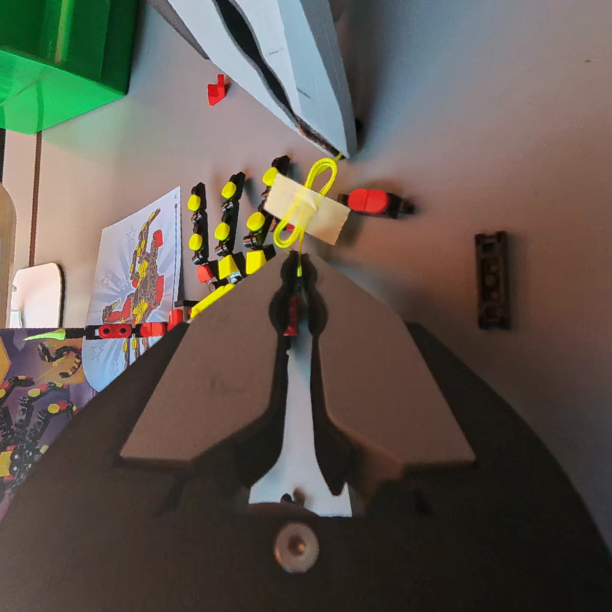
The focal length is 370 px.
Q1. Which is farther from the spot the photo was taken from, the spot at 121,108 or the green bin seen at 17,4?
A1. green bin seen at 17,4

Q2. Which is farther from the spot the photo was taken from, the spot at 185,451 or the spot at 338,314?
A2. spot at 338,314

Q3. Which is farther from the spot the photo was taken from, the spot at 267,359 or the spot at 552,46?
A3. spot at 552,46

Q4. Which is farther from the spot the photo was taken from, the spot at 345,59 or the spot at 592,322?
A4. spot at 345,59

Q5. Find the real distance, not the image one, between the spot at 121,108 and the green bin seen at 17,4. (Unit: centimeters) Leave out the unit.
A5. 29.7

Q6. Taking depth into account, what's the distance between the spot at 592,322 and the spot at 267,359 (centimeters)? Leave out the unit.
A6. 8.6

